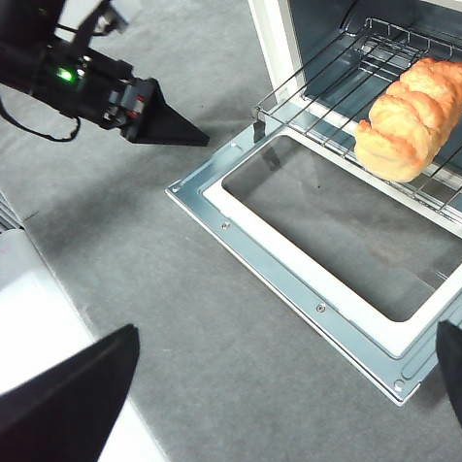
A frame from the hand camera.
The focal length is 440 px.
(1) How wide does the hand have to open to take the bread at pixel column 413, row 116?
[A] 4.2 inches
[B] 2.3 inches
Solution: [B]
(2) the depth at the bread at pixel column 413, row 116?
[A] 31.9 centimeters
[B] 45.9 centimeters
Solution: [A]
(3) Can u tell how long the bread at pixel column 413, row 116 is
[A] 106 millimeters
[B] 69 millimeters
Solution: [A]
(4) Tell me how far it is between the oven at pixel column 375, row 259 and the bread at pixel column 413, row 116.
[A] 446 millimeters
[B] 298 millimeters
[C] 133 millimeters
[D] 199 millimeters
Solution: [C]
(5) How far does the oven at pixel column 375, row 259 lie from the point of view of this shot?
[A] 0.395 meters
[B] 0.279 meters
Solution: [A]
